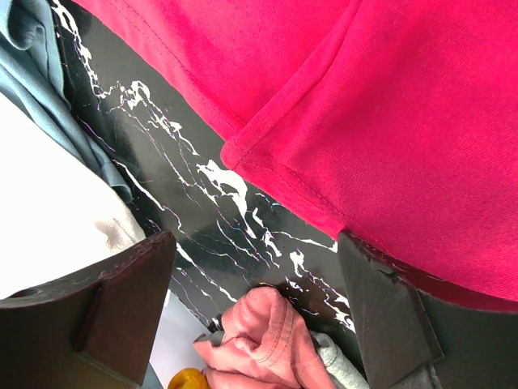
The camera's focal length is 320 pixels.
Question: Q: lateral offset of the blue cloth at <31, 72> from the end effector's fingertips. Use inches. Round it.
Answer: Roughly 7 inches to the left.

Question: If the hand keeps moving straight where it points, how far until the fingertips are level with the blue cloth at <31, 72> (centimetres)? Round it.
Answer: Around 14 centimetres to go.

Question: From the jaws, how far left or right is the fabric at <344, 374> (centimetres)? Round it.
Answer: Approximately 6 centimetres to the right.

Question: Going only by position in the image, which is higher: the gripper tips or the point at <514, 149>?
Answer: In the image, the point at <514, 149> appears higher than the gripper tips.

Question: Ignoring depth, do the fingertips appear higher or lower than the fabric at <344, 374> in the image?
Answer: The fingertips are higher in the image.

